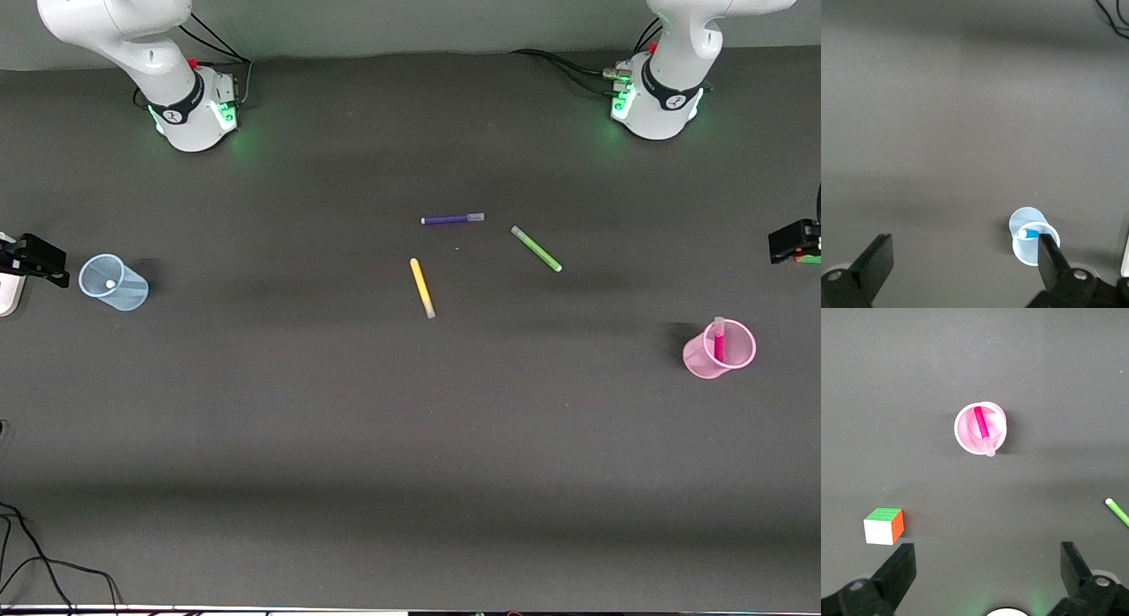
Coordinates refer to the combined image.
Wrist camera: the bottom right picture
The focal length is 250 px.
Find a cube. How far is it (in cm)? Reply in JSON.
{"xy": [883, 525], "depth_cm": 54.2}
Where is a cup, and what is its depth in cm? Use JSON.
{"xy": [966, 436], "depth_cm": 47.9}
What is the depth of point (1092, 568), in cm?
62.0
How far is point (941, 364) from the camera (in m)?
0.493
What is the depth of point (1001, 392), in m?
0.505
